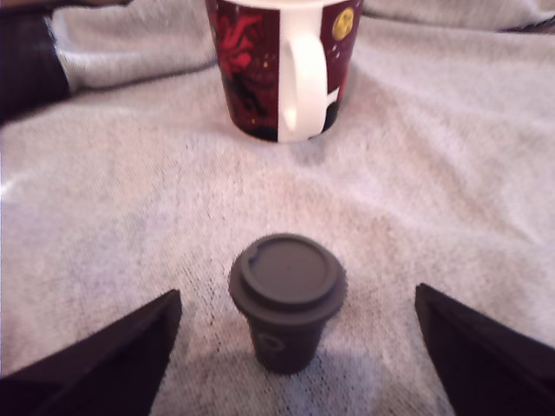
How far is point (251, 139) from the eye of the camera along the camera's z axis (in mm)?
236

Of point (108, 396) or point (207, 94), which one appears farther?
point (207, 94)

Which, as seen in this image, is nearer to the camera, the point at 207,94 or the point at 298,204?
the point at 298,204

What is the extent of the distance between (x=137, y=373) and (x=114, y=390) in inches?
0.41

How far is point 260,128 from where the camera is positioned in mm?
229

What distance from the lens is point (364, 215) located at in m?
0.199

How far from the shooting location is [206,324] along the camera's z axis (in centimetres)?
16.3

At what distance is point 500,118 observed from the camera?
0.252 meters

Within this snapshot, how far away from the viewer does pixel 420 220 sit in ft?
0.648

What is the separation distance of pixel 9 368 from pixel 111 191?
92 millimetres

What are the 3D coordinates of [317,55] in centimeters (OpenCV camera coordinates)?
(1.7, -7.1, 18.5)

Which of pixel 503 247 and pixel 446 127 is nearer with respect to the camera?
pixel 503 247

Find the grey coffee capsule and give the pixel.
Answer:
(286, 298)

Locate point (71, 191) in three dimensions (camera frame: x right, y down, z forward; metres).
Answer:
(-0.110, -0.008, 0.209)

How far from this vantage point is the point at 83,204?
203 millimetres

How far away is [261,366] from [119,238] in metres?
0.092

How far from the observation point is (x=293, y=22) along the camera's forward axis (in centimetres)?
17.8
